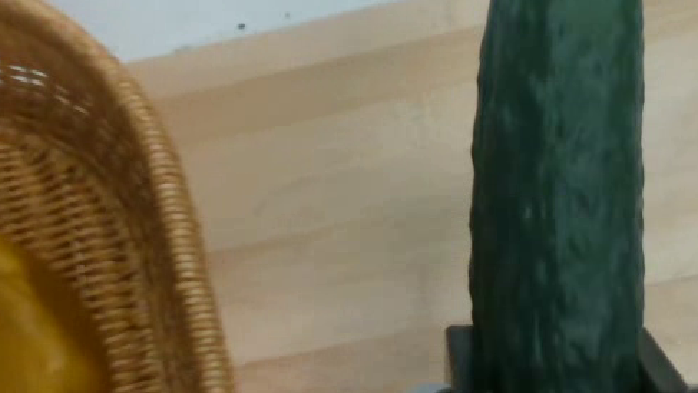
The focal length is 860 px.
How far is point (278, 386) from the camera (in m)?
0.347
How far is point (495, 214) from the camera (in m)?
0.153
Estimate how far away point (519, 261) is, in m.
0.148
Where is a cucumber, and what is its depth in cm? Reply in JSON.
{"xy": [556, 261], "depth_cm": 14.5}
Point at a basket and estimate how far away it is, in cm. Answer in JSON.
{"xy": [63, 164], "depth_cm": 36.8}
